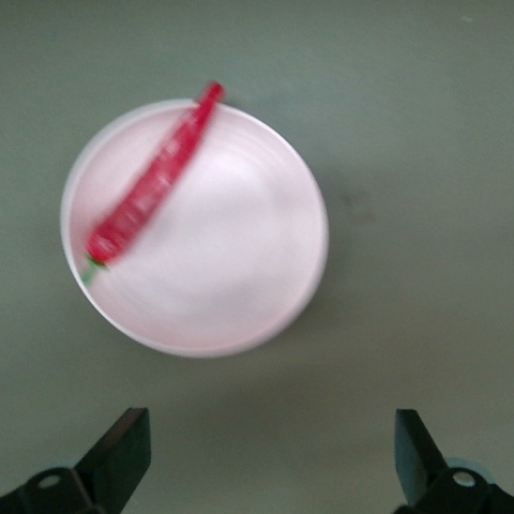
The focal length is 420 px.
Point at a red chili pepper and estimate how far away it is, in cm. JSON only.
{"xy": [117, 230], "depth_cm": 31.0}
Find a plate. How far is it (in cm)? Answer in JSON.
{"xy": [222, 270], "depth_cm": 35.0}
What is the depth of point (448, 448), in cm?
42.5
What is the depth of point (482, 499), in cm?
9.7
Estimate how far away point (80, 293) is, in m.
0.347
